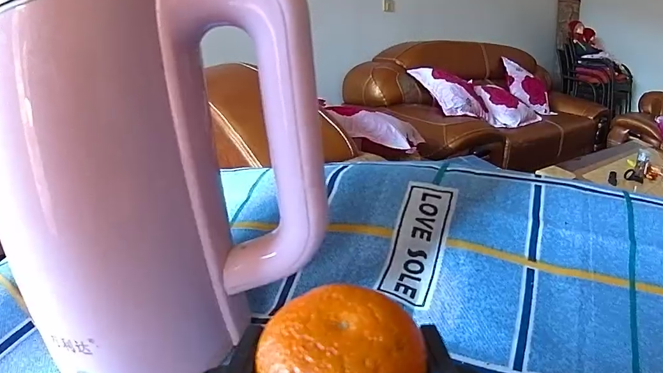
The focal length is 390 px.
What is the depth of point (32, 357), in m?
0.20
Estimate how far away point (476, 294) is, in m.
0.22
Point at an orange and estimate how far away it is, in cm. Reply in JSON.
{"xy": [338, 357], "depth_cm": 8.7}
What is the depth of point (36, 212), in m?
0.13
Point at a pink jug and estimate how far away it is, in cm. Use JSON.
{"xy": [83, 60], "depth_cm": 11.3}
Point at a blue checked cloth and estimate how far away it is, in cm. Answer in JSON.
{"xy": [576, 294], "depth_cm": 21.6}
